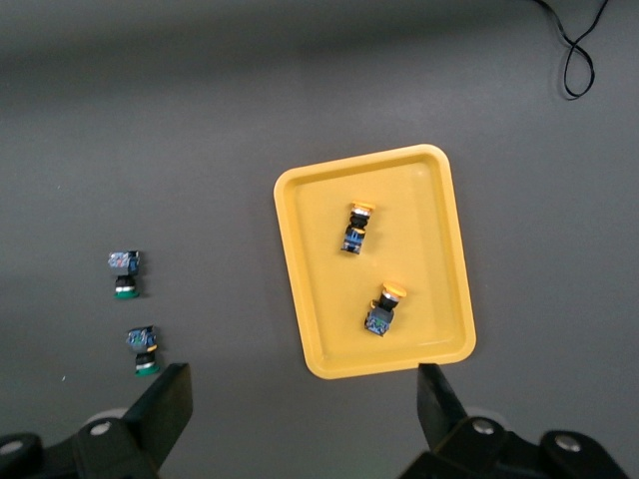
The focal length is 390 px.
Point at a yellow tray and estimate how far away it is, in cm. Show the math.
Location: (411, 248)
Endpoints: (357, 157), (393, 370)
Apparent size = √((393 − 357)² + (370 − 157)²) = 216 px
Physical size ≈ 33.1 cm
Depth = focal length × physical size / apparent size = 390 × 33.1 / 216 = 59.8 cm
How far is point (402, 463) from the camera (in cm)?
64.3
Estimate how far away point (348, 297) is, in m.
0.622
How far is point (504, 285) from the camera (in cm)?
59.6
